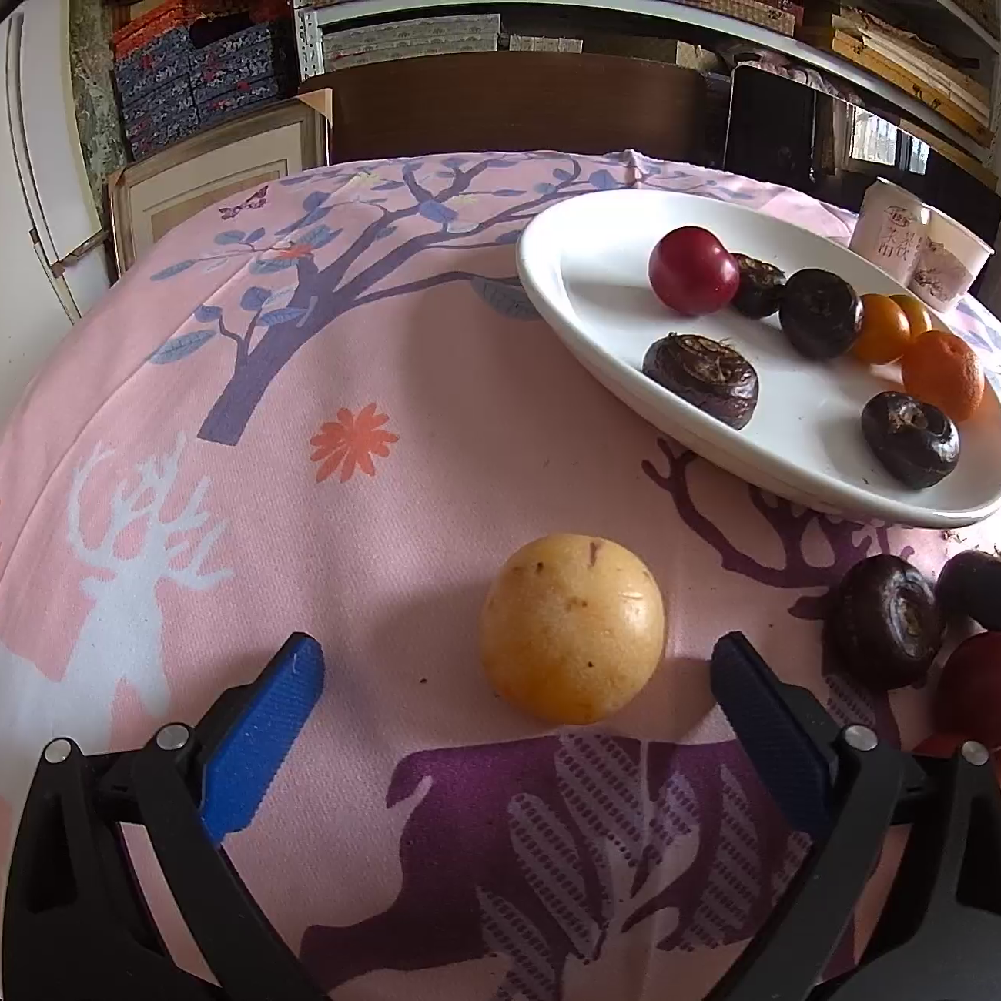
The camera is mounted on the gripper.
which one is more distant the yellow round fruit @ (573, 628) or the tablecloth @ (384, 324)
The tablecloth is farther.
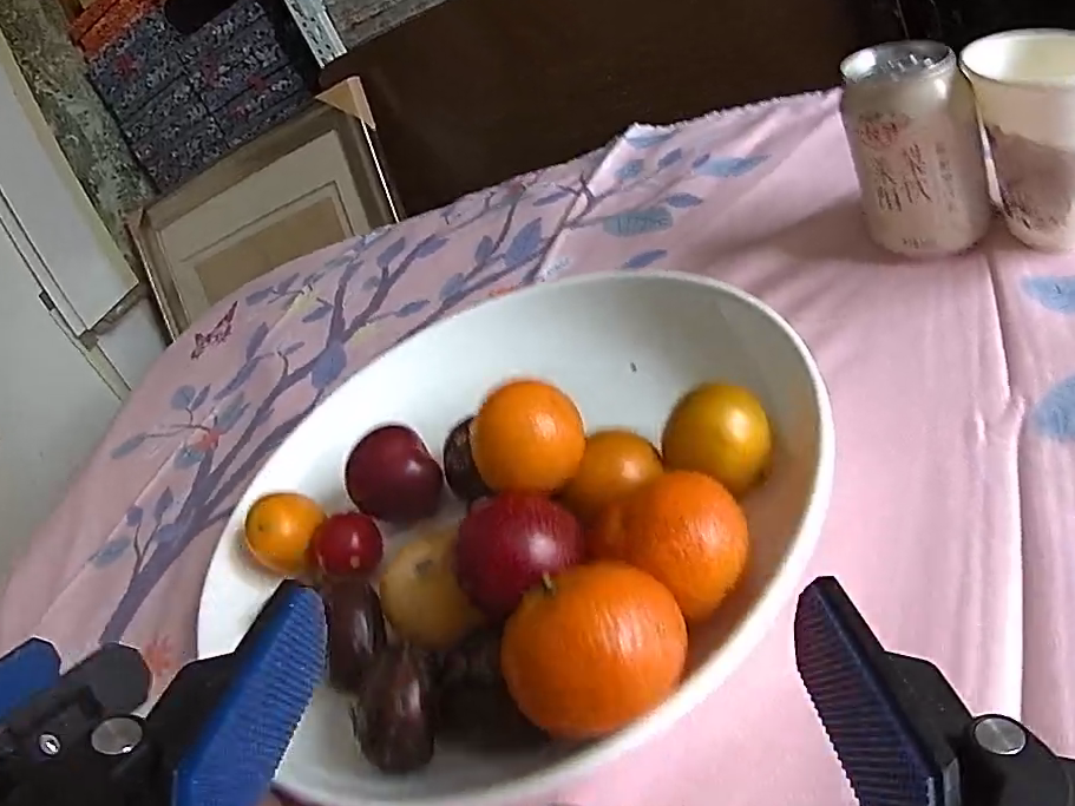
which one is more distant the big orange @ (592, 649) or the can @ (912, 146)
The can is farther.
